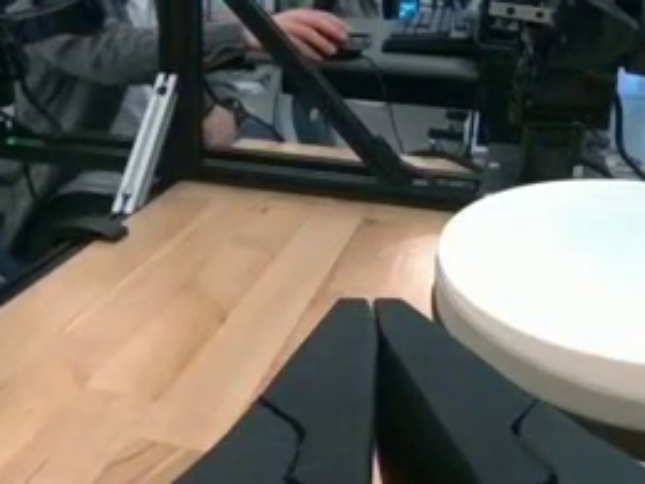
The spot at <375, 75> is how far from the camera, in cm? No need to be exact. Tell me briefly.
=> The spot at <375, 75> appears at a camera distance of 120 centimeters.
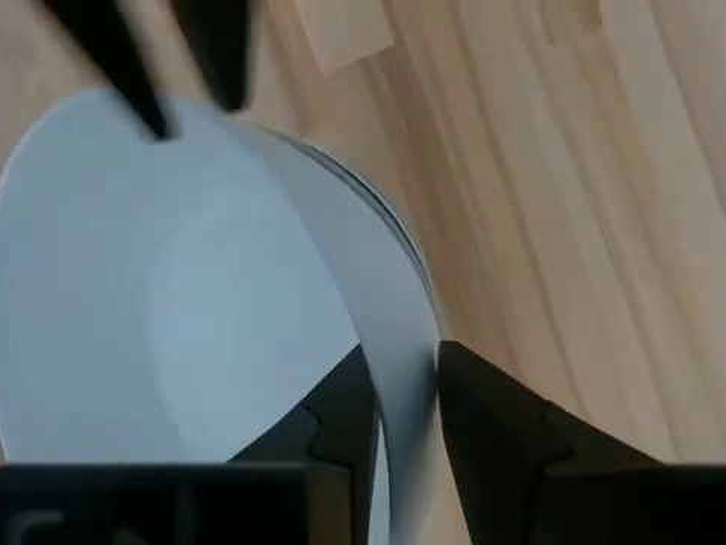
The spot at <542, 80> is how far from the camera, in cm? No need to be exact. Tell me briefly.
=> The spot at <542, 80> appears at a camera distance of 25 centimeters.
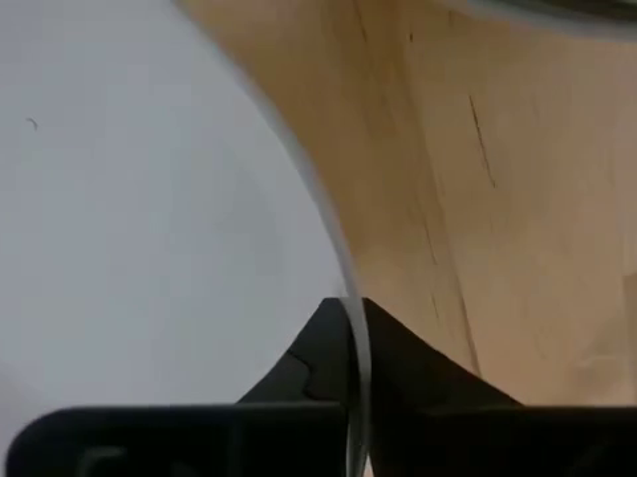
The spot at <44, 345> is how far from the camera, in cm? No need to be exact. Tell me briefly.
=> The spot at <44, 345> appears at a camera distance of 15 centimeters.
